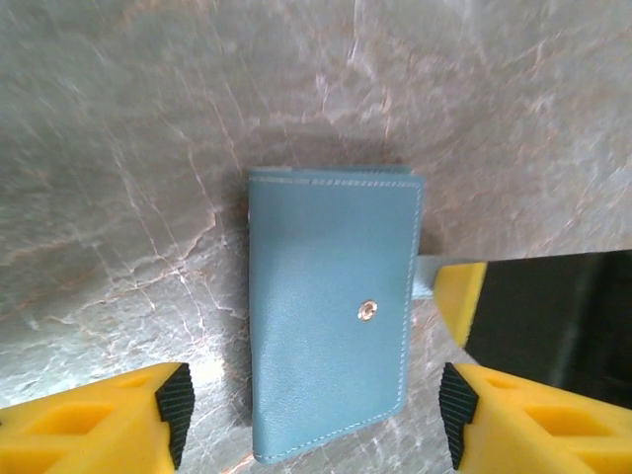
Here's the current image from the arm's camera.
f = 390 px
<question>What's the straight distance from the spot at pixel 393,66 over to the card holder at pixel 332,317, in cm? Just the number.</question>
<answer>10.8</answer>
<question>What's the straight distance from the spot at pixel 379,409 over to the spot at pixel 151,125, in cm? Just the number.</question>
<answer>14.1</answer>
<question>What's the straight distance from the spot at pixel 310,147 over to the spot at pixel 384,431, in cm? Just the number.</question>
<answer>14.7</answer>
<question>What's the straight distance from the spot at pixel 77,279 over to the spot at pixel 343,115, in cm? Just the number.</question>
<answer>11.0</answer>
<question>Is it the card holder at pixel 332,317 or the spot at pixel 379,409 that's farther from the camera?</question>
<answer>spot at pixel 379,409</answer>
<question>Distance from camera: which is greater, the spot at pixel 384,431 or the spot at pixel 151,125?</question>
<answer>spot at pixel 384,431</answer>
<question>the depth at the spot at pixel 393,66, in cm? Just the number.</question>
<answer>16.5</answer>
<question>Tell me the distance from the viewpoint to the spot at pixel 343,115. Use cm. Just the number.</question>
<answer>15.5</answer>
